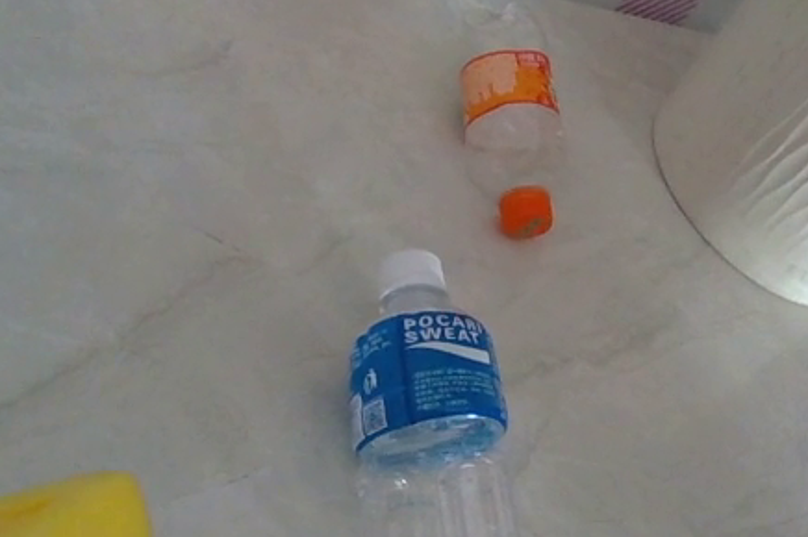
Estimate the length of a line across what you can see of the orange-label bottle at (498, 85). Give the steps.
Actual size ≈ 5.6 cm
Edge pixels: (462, 91), (552, 78)
Size in pixels = √((552 − 462)² + (91 − 78)²) = 91 px
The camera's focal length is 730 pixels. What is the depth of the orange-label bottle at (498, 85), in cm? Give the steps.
Depth = focal length × actual size ÷ size in pixels = 730 × 5.6 ÷ 91 = 44.9 cm
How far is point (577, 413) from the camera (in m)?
0.38
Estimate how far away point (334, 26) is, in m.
0.47
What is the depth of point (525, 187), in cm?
41.8
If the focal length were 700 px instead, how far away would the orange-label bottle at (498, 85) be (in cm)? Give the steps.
Depth = focal length × actual size ÷ size in pixels = 700 × 5.6 ÷ 91 = 43.1 cm
